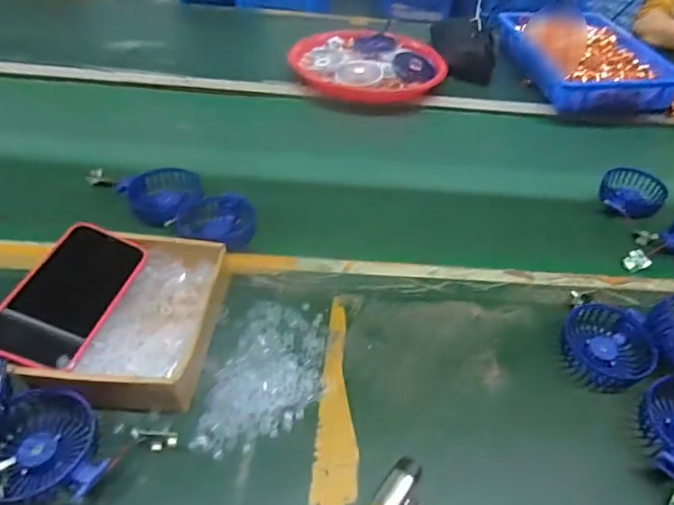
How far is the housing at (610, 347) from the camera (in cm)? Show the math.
Endpoints: (561, 350), (657, 351)
True span ≈ 10.2 cm
Apparent span = √((657 - 561)² + (351 - 350)²) = 96 px
Focal length ≈ 490 px
Depth = focal length · true span / apparent span = 490 · 10.2 / 96 = 52.1 cm
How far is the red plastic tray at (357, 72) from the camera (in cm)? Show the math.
Endpoints: (290, 67), (448, 67)
True span ≈ 31.0 cm
Apparent span = 448 - 290 = 158 px
Depth = focal length · true span / apparent span = 490 · 31.0 / 158 = 96.1 cm
